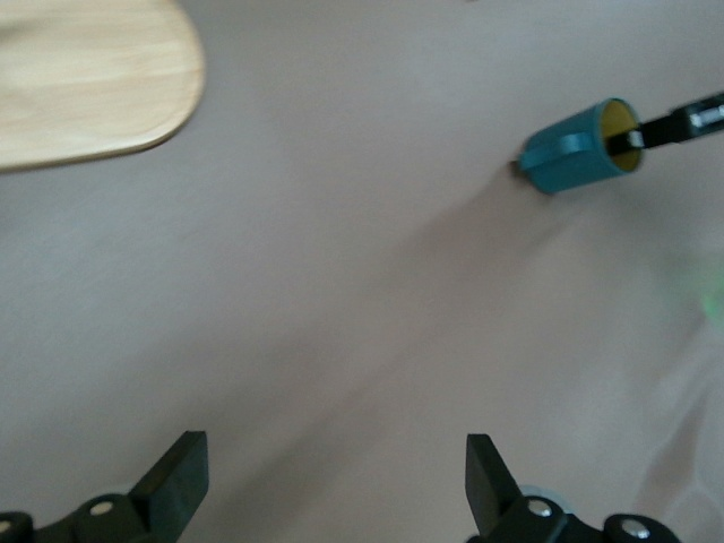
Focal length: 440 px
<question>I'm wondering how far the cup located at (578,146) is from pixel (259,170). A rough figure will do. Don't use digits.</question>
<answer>Thirty centimetres</answer>
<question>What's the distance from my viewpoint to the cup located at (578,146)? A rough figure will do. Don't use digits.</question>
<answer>Forty-two centimetres</answer>
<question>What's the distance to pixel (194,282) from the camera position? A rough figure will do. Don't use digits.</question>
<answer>Thirty-two centimetres</answer>
